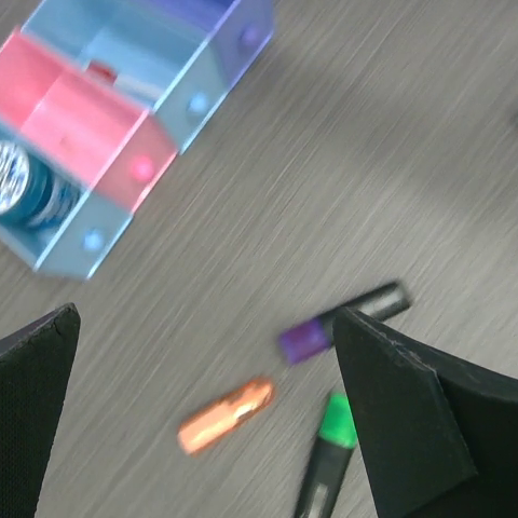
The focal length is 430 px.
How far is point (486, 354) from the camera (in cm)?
31.5
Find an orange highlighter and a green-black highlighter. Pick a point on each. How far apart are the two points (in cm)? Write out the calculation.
Orange highlighter: at (215, 421), depth: about 33.3 cm
Green-black highlighter: at (335, 441), depth: about 31.1 cm
Gap in the image plane: about 8.9 cm
Depth gap = 33.3 - 31.1 = 2.2 cm
Distance = sqrt(gap in the image plane^2 + depth gap^2) = sqrt(8.9^2 + 2.2^2) = 9.2 cm
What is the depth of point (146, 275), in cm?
38.3
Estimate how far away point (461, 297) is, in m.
0.327
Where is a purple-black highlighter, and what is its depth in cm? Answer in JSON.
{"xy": [301, 342], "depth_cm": 33.0}
